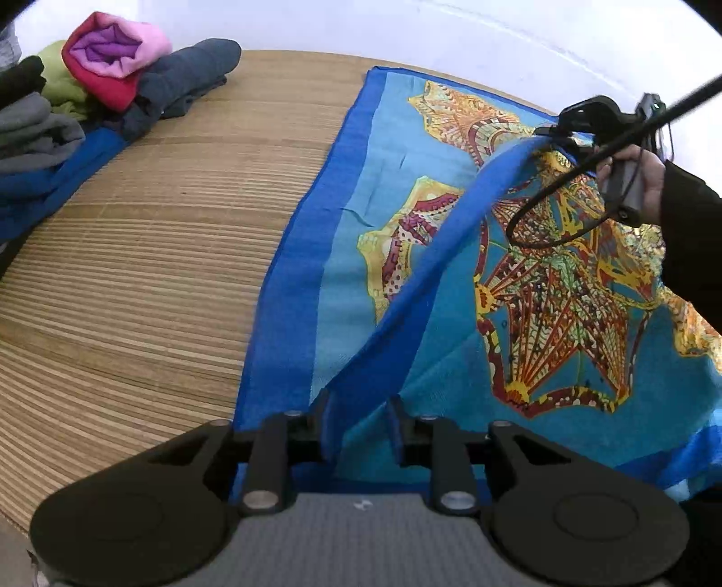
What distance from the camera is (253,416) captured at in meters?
0.149

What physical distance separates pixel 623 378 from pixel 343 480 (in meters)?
0.204

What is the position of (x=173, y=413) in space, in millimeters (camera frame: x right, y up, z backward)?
(-88, -48, -144)

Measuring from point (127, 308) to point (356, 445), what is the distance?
15.4 centimetres

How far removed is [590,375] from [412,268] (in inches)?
5.46

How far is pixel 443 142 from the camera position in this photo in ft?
1.074

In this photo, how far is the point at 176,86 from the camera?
0.295 m

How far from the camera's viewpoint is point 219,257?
0.201 m

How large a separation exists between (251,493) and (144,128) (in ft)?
1.297

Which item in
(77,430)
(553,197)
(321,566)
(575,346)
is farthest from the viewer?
(553,197)

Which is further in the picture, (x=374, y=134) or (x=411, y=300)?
(x=374, y=134)

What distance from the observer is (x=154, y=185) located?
0.237m

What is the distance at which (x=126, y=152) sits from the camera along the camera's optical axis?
26.5cm

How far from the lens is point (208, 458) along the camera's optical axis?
7.2 cm

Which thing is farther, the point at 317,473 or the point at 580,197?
the point at 580,197

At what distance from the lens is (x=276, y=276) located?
0.646ft

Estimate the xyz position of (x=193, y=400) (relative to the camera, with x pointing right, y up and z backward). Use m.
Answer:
(-0.079, -0.041, -0.150)

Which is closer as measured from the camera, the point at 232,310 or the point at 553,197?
the point at 232,310

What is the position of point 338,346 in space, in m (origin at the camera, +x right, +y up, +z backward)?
(-0.008, -0.015, -0.174)

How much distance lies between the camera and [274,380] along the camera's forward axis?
161 mm

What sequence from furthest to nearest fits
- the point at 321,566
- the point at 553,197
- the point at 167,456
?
the point at 553,197
the point at 167,456
the point at 321,566

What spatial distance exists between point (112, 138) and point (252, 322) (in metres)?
0.297

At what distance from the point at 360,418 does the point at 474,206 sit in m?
0.193
